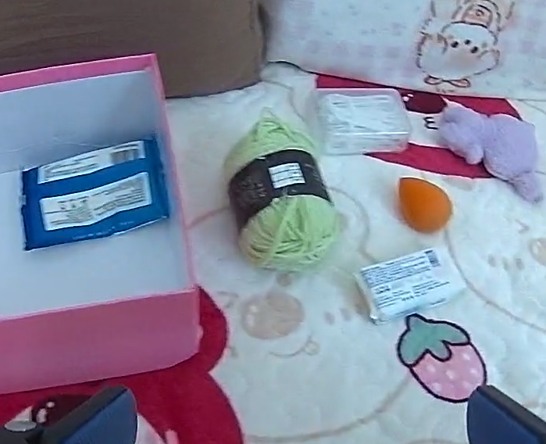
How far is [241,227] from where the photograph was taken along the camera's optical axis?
430 mm

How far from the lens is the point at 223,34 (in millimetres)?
509

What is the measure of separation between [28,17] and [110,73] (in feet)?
0.31

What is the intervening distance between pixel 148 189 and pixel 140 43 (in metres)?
0.13

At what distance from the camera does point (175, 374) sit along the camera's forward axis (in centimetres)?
39.8

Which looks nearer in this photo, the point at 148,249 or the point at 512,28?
the point at 148,249

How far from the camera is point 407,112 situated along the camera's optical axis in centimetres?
57.7

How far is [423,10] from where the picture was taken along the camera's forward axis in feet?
1.73

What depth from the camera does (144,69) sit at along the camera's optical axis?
432 millimetres

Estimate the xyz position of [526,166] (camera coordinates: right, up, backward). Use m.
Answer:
(0.240, 0.056, -0.520)

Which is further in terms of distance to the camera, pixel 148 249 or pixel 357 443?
pixel 148 249

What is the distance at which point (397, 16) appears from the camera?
527 millimetres

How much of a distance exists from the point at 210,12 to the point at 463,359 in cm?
35.6

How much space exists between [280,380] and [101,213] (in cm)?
18.9

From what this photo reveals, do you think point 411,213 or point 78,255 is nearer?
point 78,255

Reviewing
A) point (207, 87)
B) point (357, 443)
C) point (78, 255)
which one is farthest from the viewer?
point (207, 87)

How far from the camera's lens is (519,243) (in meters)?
0.50

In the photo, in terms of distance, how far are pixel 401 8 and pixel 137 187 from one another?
0.30 m

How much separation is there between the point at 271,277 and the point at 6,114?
0.25 metres

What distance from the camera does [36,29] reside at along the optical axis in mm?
436

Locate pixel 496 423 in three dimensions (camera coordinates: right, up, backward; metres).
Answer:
(0.050, -0.045, -0.119)

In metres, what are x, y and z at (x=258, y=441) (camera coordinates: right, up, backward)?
(-0.010, -0.148, -0.376)

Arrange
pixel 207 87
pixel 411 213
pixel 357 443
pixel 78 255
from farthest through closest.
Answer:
pixel 207 87 > pixel 411 213 > pixel 78 255 > pixel 357 443
